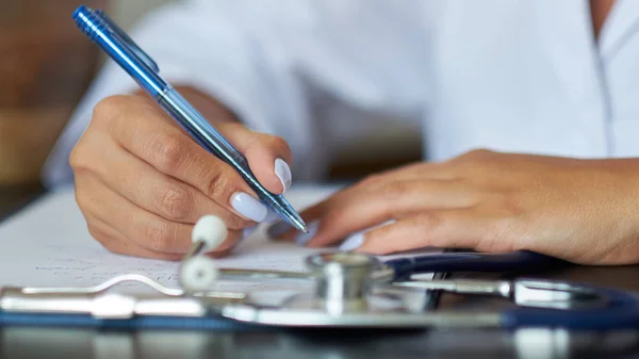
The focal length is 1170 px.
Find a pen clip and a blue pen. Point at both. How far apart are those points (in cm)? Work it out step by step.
Pen clip: pixel (129, 42), depth ≈ 53.5 cm
Blue pen: pixel (176, 103), depth ≈ 53.5 cm
Offset across the image ≈ 3.5 cm
Depth offset = 53.5 − 53.5 = 0.0 cm
Distance = √(offset across the image² + depth offset²) = √(3.5² + 0.0²) = 3.5 cm
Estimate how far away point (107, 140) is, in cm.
56.5
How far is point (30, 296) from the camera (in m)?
0.452
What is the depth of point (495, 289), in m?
0.460
